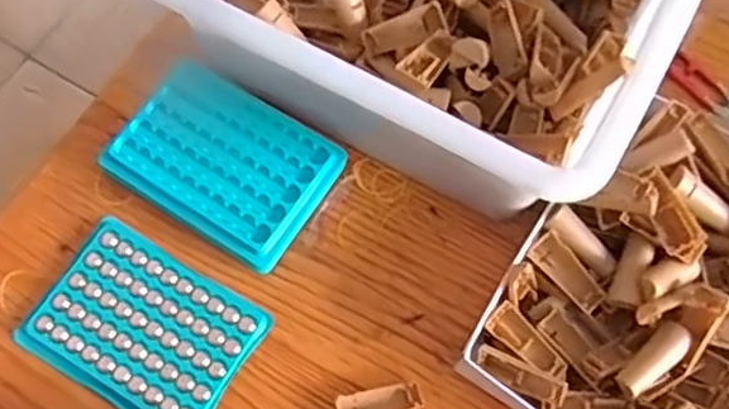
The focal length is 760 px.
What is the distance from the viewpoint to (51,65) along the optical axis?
116.3cm

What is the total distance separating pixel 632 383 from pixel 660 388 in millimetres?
21

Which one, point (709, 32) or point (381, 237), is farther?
point (709, 32)

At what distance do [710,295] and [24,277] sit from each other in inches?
16.00

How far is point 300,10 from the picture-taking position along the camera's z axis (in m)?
0.485

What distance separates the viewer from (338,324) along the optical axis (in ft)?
1.513

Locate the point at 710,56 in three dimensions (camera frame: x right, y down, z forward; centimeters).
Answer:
(24.2, -10.4, 54.3)

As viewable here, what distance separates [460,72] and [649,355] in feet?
0.624

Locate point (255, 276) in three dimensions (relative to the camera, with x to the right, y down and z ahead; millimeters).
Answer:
(-68, 45, 466)

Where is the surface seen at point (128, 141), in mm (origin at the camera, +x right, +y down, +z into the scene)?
(-149, -40, 470)

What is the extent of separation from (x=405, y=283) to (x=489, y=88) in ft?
0.420

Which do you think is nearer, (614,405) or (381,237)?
(614,405)

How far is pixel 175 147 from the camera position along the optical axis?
472 millimetres

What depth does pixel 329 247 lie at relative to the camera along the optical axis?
482mm

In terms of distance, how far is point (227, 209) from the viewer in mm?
459

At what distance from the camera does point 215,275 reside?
1.520 ft

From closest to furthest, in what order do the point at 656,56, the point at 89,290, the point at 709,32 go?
the point at 656,56
the point at 89,290
the point at 709,32

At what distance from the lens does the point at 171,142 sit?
47.4 centimetres

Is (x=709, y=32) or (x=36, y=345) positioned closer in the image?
(x=36, y=345)

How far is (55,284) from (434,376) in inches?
9.33

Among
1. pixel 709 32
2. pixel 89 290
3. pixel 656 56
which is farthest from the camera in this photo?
pixel 709 32

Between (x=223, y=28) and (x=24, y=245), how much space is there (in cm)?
18.8

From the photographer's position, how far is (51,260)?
465mm
